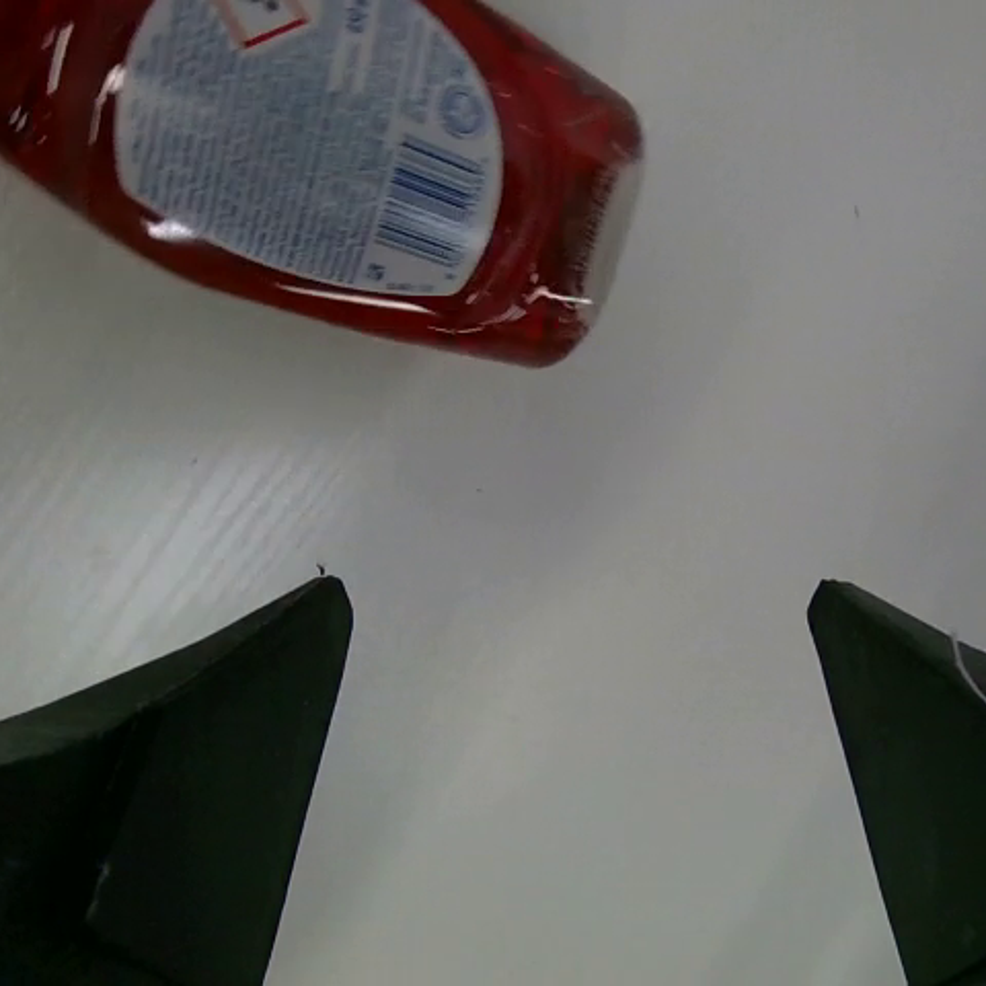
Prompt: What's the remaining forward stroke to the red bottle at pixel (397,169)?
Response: 11.0 cm.

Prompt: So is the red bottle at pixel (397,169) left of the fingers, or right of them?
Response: Left.

